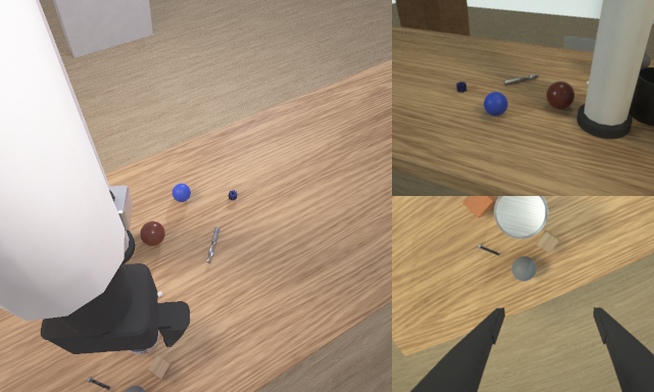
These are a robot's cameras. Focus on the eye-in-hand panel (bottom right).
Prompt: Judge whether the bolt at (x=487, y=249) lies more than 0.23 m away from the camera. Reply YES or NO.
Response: YES.

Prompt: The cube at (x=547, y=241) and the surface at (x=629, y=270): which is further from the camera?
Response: The surface at (x=629, y=270).

